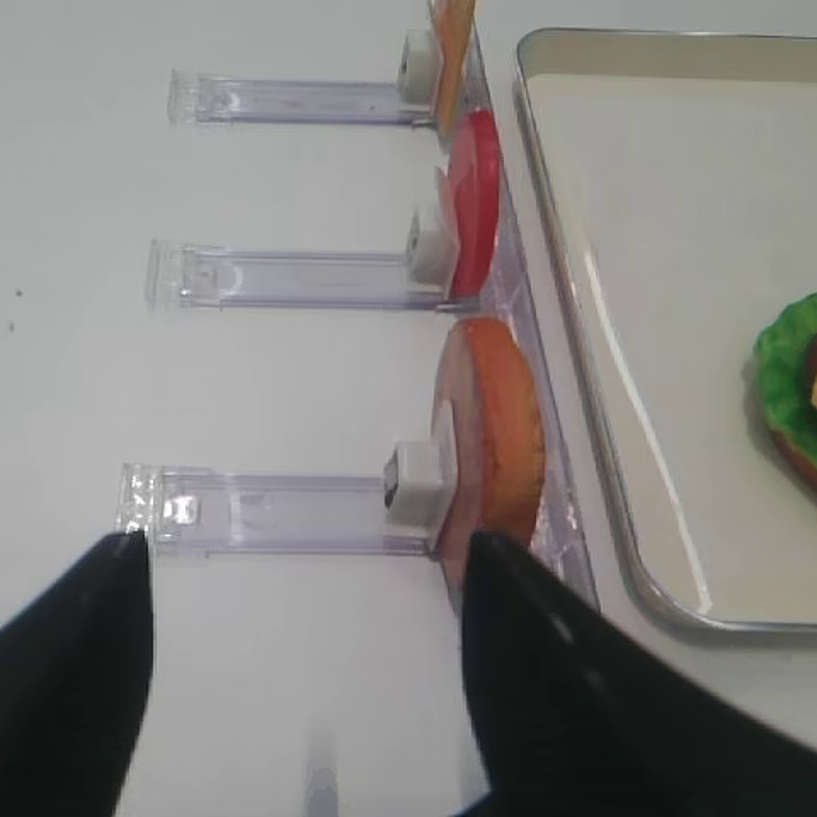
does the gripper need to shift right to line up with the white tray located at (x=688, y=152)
Yes.

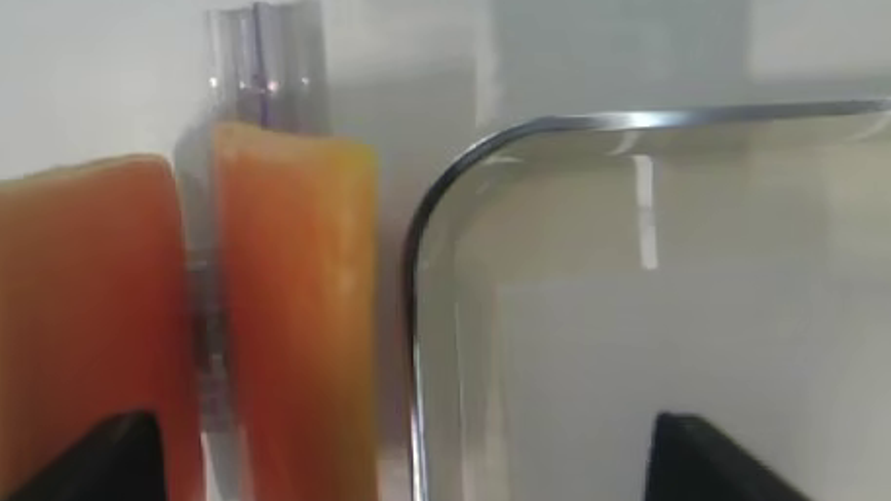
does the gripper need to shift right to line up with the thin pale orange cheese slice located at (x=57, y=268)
No.

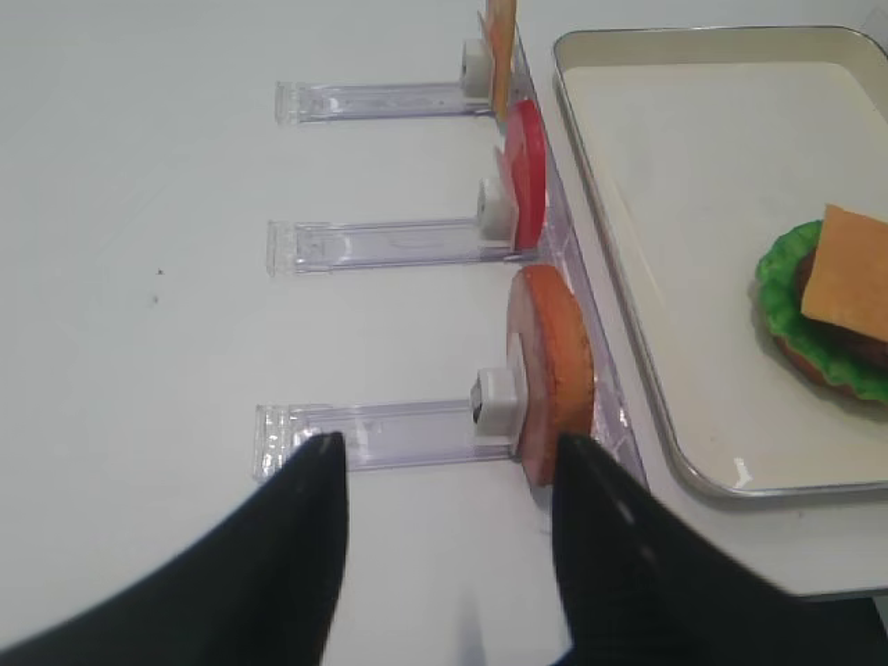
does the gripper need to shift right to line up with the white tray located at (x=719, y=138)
Yes.

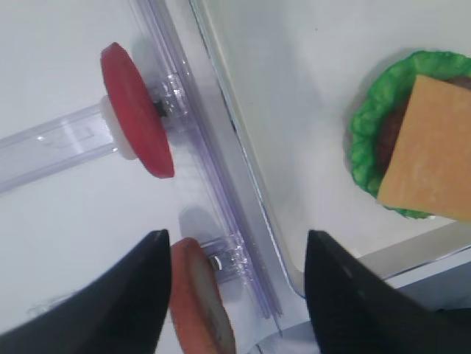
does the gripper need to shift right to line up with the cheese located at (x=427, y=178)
Yes.

